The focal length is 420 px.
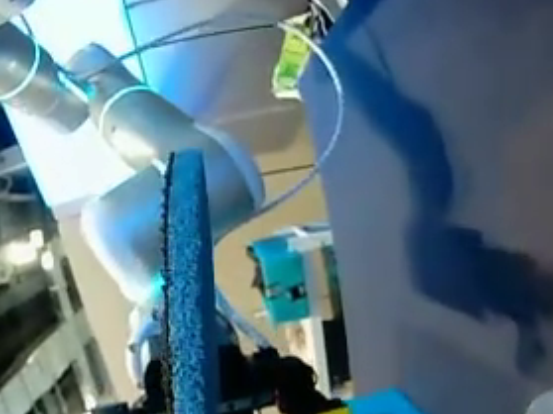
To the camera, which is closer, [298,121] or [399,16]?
[399,16]

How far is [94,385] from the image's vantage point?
5967 mm

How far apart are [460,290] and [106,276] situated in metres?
2.158

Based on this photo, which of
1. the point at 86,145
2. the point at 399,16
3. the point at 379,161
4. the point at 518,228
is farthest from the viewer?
the point at 86,145

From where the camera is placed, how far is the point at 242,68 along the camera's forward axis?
207.2 cm

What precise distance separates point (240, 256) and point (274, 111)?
0.817 metres

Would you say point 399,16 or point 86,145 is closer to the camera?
point 399,16

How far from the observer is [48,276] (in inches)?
234.62

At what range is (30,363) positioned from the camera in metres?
4.828

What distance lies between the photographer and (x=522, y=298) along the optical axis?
0.345m

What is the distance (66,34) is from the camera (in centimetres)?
150.0

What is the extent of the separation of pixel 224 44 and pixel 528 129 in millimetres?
1919

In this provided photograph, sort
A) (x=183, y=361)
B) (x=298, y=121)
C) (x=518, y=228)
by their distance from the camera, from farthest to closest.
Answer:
(x=298, y=121)
(x=518, y=228)
(x=183, y=361)

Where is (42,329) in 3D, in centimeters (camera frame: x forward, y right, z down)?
(539.1, -350.5, 174.6)

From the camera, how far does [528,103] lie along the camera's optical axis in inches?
11.89

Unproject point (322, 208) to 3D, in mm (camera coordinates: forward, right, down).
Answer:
(2328, 253, 7)

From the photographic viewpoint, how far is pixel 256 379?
23.3 centimetres

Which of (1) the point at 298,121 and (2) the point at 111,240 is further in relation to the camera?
(1) the point at 298,121

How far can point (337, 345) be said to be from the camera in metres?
1.810

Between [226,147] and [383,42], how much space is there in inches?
11.65

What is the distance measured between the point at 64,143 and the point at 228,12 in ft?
3.273

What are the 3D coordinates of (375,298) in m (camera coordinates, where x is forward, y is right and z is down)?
(0.759, 0.188, 0.163)

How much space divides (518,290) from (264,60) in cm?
194.0
